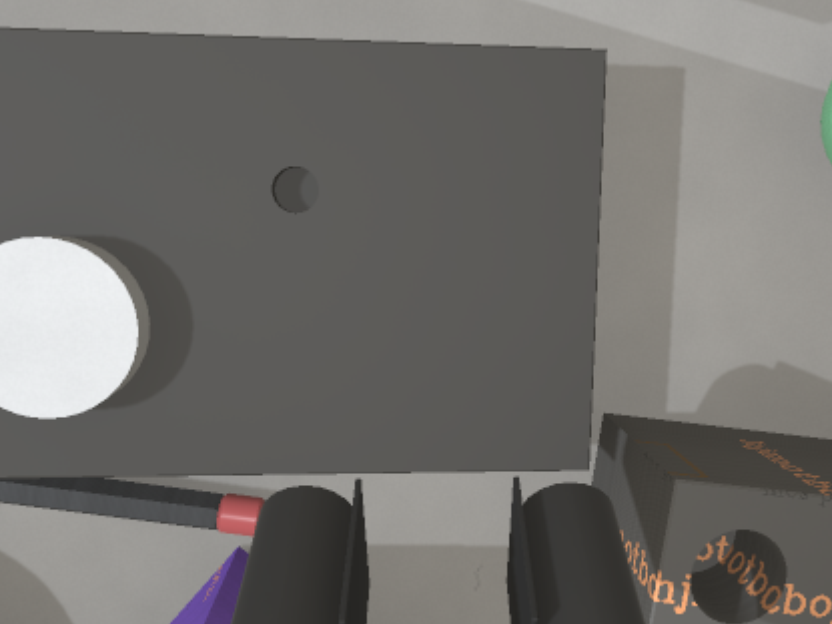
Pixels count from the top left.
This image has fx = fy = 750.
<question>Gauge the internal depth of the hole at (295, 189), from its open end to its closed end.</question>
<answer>5 millimeters</answer>
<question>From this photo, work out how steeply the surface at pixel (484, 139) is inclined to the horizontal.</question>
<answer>0 degrees</answer>
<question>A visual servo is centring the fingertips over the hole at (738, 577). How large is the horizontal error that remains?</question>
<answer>66 millimeters</answer>
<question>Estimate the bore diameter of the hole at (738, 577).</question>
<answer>20 millimeters</answer>
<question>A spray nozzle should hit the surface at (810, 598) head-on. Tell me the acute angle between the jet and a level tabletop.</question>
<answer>90 degrees</answer>
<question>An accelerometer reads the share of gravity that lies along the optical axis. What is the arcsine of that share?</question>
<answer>82 degrees</answer>
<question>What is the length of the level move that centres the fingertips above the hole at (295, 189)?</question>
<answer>57 millimeters</answer>
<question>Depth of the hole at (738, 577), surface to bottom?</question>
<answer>22 millimeters</answer>
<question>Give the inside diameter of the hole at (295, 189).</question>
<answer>10 millimeters</answer>
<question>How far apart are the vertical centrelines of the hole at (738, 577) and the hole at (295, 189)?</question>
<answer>115 millimeters</answer>
